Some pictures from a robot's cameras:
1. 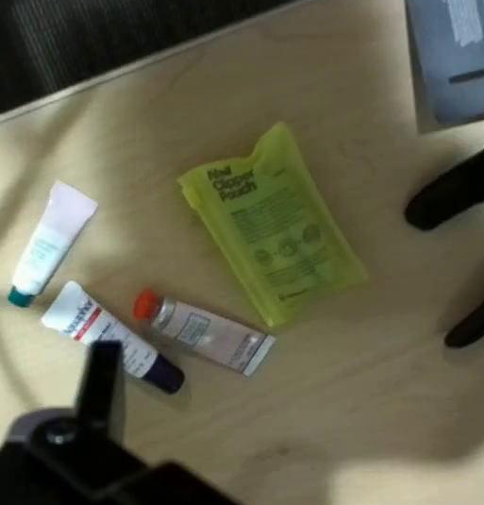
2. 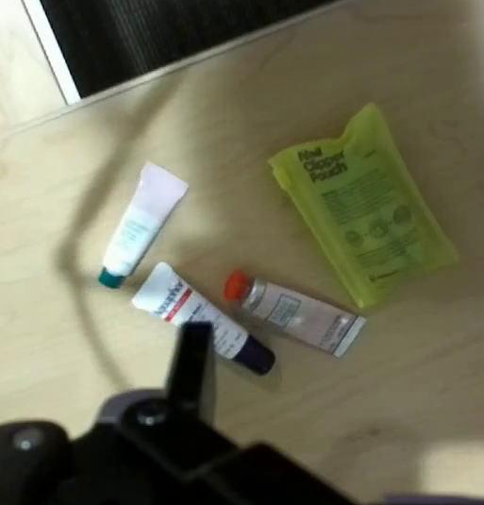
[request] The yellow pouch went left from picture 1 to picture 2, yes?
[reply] no
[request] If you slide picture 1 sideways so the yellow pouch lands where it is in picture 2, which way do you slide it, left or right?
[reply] right
